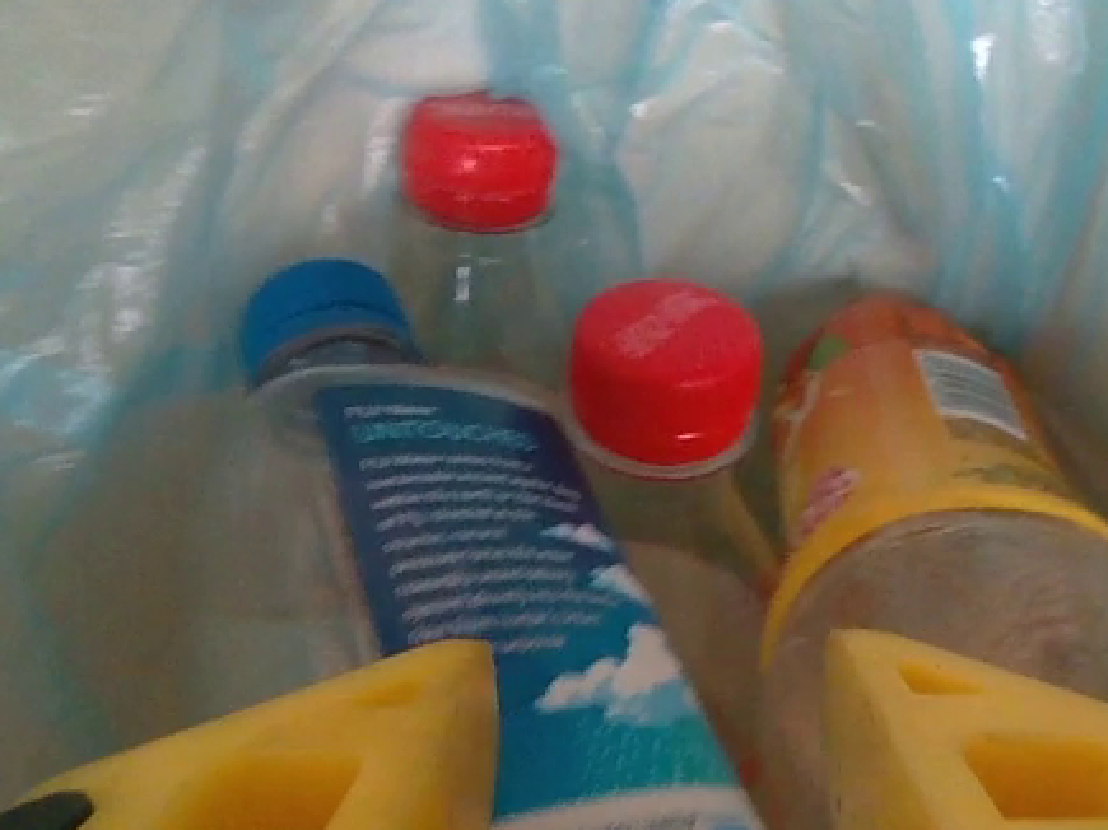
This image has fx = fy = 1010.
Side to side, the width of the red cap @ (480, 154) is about 2.8 centimetres.
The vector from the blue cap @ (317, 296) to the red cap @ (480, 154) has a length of 3.9 centimetres.
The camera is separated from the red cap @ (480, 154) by 18.6 centimetres.
